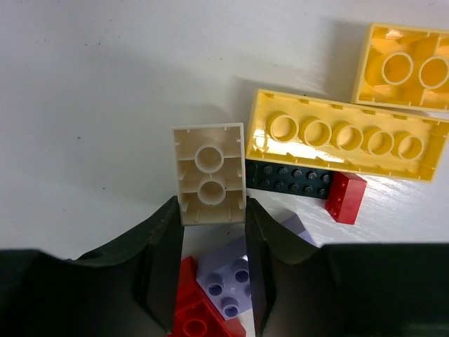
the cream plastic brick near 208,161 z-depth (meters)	0.125
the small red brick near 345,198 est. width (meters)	0.016
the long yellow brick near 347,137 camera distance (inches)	5.1
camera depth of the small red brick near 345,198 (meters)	0.135
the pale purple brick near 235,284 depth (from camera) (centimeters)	14.1
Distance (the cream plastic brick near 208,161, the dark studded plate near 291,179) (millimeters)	46
